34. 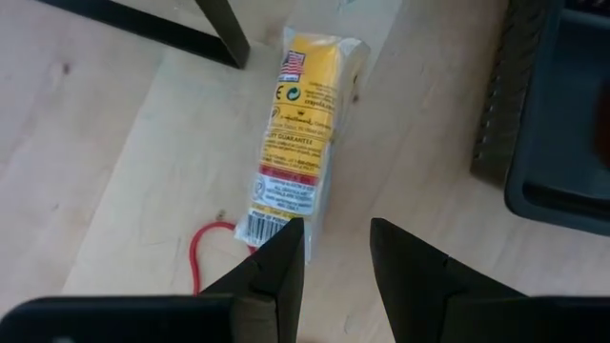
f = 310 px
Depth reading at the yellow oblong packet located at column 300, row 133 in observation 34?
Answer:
0.123 m
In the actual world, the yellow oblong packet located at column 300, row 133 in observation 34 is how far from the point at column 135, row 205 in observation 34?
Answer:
0.089 m
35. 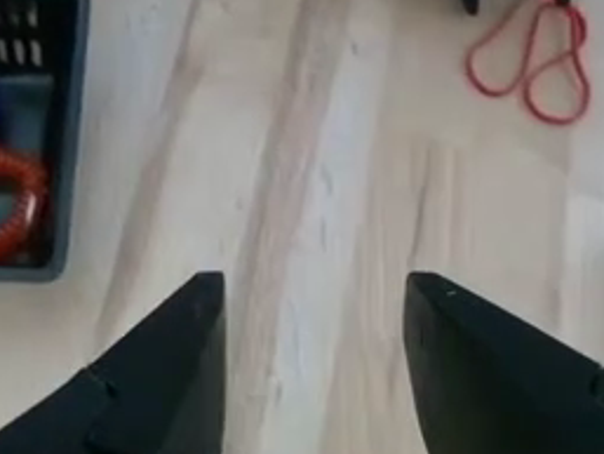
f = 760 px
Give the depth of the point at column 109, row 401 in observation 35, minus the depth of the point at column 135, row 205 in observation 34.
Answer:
-0.078 m
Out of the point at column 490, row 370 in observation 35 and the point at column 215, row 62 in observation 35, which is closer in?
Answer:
the point at column 490, row 370 in observation 35
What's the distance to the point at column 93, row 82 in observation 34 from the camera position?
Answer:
0.145 m
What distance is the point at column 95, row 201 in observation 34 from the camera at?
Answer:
0.146 m
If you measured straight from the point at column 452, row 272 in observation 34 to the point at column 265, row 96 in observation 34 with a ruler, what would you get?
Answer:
0.111 m
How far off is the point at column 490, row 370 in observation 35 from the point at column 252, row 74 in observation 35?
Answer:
0.272 m
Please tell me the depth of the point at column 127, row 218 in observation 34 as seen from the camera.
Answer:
0.147 m
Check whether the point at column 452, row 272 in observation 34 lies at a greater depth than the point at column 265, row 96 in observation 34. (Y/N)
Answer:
N
